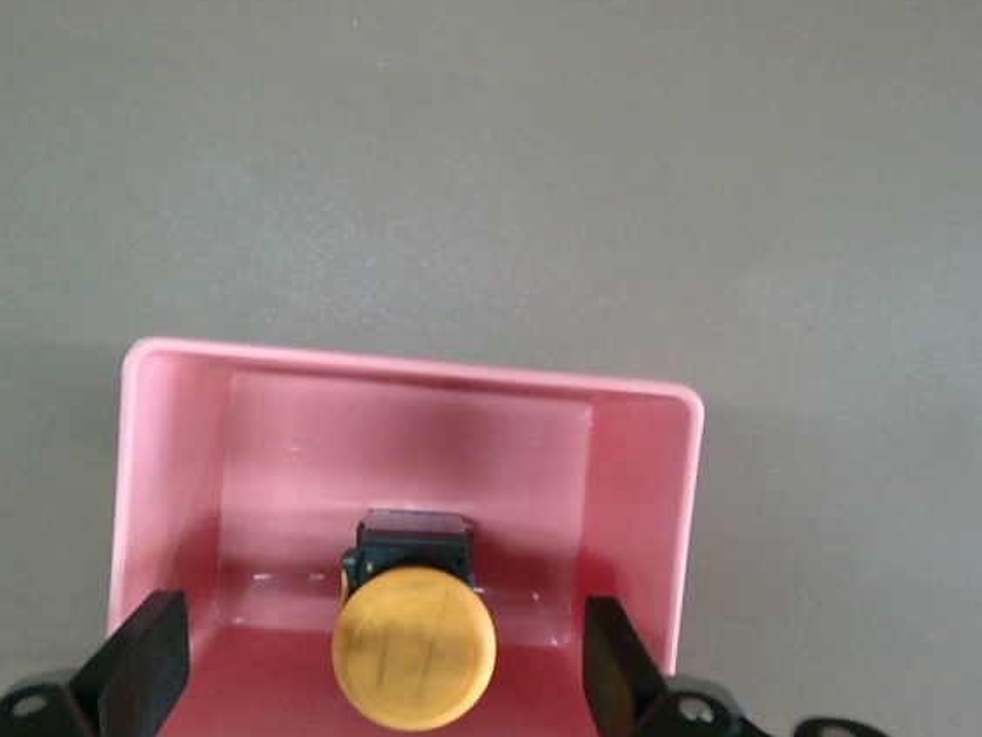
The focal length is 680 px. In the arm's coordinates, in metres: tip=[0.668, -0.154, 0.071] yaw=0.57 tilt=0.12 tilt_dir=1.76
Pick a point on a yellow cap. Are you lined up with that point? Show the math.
Yellow cap: at (415, 643)
Where the gripper would land: (391, 612)
Offset right in the image ≈ 0.005 m
Offset up in the image ≈ -0.005 m
Image right, in the arm's axes = (cos(yaw), sin(yaw)) = (cos(0.57), sin(0.57)) = (0.842, 0.540)
Image up, in the arm's axes = (-sin(yaw), cos(yaw)) = (-0.540, 0.842)
Move = offset right · image right + offset up · image up = 0.005 · (0.842, 0.540) + (-0.005) · (-0.540, 0.842) = (0.007, -0.002) m
Goal = tip + move = (0.668, -0.154) + (0.007, -0.002) = (0.675, -0.156) m
Distance to move = √(0.007² + (-0.002)²) = 0.007 m
Lined up (within 0.02 m)? 0.007 < 0.02, so yes
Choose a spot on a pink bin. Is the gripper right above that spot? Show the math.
Pink bin: at (260, 450)
Where the gripper would land: (391, 612)
Offset right in the image ≈ -0.047 m
Offset up in the image ≈ 0.030 m
Image right, in the arm's axes = (cos(yaw), sin(yaw)) = (cos(0.57), sin(0.57)) = (0.842, 0.540)
Image up, in the arm's axes = (-sin(yaw), cos(yaw)) = (-0.540, 0.842)
Move = offset right · image right + offset up · image up = -0.047 · (0.842, 0.540) + 0.030 · (-0.540, 0.842) = (-0.056, 0.000) m
Goal = tip + move = (0.668, -0.154) + (-0.056, 0.000) = (0.612, -0.154) m
Distance to move = √((-0.056)² + 0.000²) = 0.056 m
Lined up (within 0.02 m)? 0.056 ≥ 0.02, so no
